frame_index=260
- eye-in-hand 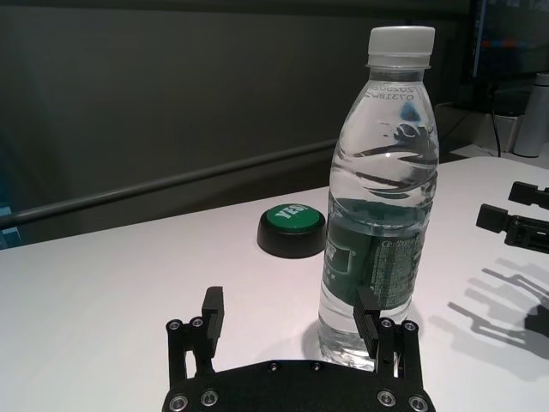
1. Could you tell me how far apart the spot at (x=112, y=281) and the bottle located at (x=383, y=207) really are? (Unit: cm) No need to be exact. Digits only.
31
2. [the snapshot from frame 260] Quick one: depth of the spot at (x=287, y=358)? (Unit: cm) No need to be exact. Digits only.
26
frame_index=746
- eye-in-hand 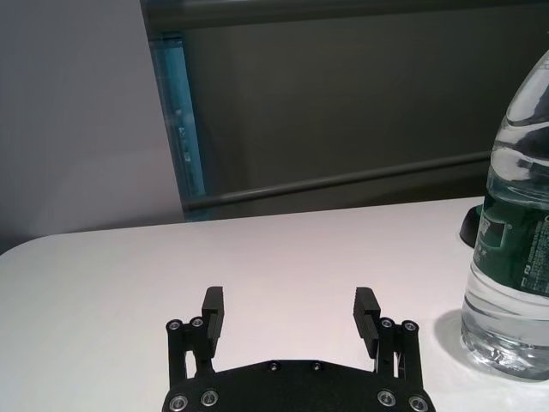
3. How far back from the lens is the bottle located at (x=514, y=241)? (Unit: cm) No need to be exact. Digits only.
18
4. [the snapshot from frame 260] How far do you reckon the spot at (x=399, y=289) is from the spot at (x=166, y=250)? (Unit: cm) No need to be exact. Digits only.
30
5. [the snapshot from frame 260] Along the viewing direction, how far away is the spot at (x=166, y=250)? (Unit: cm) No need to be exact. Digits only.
42
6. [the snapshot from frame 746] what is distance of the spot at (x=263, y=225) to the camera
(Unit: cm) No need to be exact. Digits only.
49
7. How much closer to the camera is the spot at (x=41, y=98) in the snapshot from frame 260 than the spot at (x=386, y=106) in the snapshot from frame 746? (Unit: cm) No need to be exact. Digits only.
13
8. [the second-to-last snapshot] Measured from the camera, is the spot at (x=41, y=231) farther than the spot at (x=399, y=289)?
yes
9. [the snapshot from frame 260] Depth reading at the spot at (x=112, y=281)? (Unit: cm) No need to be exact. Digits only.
37
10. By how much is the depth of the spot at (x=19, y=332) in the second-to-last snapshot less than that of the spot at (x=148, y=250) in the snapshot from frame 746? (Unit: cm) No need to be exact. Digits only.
14
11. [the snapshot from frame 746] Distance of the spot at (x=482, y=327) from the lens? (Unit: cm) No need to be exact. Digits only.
22
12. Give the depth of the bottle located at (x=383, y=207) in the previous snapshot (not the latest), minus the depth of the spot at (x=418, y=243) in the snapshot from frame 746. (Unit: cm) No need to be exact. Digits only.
-22
